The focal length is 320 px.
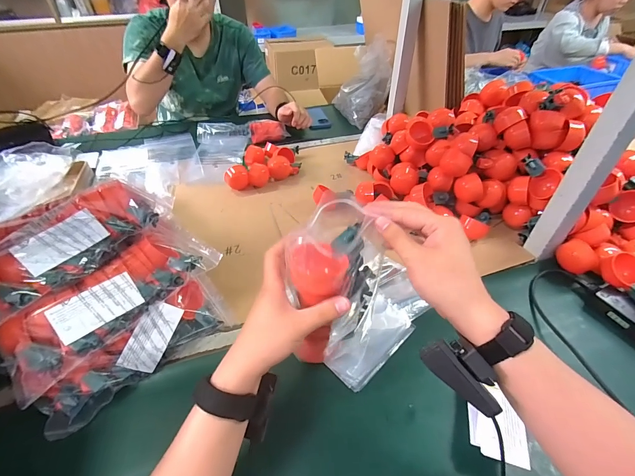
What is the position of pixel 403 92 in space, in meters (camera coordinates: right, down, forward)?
(0.272, -0.460, 1.008)

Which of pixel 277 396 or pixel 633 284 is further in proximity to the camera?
pixel 633 284

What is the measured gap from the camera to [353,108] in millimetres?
1132

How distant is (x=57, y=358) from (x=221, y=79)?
1.15 metres

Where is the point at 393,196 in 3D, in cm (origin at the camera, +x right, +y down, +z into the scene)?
(18.2, -9.9, 75.9)

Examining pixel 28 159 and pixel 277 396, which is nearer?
pixel 277 396

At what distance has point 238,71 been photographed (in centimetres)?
124.1

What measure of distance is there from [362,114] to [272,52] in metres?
1.67

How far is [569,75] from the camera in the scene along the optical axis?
3.775ft

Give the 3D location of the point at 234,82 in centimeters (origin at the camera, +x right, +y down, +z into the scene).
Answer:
(-32.6, -61.4, 125.9)

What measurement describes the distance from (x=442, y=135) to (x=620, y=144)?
12.68 inches

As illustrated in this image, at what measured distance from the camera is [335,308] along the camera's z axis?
12.94 inches

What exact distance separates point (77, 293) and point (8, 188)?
529mm

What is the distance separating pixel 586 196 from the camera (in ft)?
1.77

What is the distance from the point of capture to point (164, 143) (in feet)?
3.43

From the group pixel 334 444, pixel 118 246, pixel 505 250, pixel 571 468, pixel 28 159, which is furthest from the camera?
pixel 28 159

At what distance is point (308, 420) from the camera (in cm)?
42.9

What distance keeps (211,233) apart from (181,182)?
0.27 meters

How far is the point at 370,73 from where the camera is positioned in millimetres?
1150

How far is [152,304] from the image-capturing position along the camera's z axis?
0.47m

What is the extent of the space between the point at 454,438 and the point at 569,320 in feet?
1.02

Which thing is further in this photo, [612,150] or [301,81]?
[301,81]

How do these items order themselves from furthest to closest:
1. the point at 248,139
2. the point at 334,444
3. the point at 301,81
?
1. the point at 301,81
2. the point at 248,139
3. the point at 334,444
